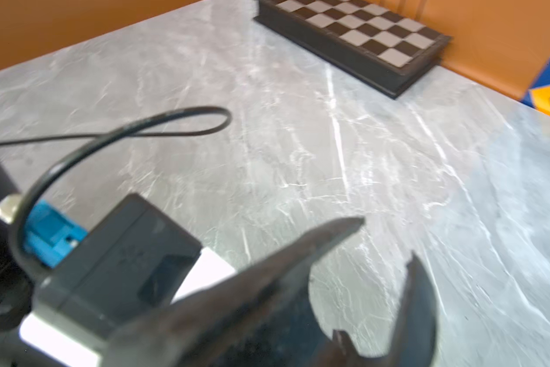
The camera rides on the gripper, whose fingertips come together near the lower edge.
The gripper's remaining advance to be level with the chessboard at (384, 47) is 413mm.
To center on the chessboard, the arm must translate right.
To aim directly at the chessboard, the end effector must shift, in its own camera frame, up.
